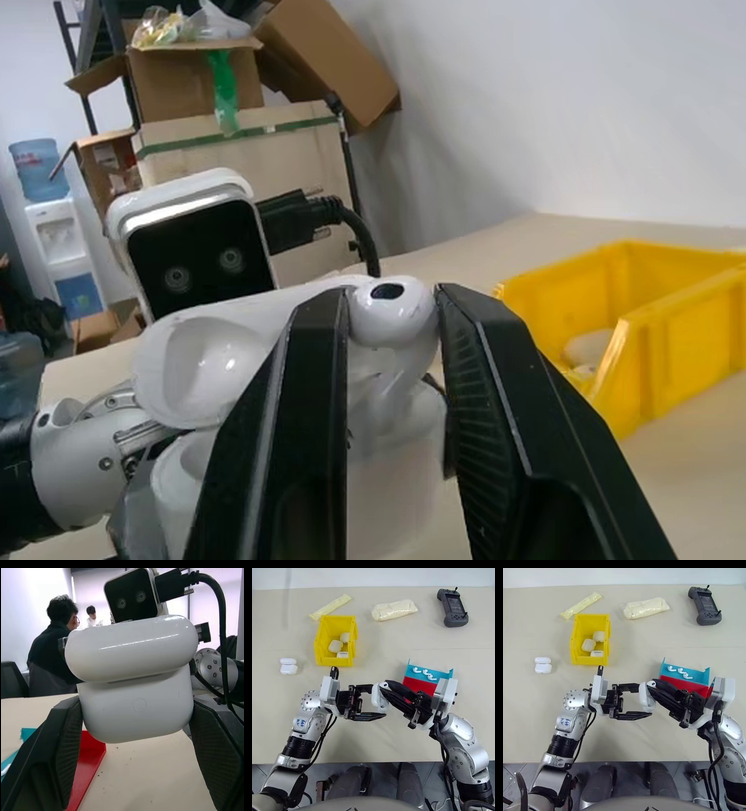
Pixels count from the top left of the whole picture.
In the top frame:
the earbuds at (389,303) camera depth = 10 centimeters
the surface at (745,336) distance from the surface at (163,119) = 90 centimeters
closer to camera (the surface at (199,144) vs the surface at (155,296)) = the surface at (155,296)
the surface at (745,336) rearward offset from the surface at (17,486) = 16 centimeters
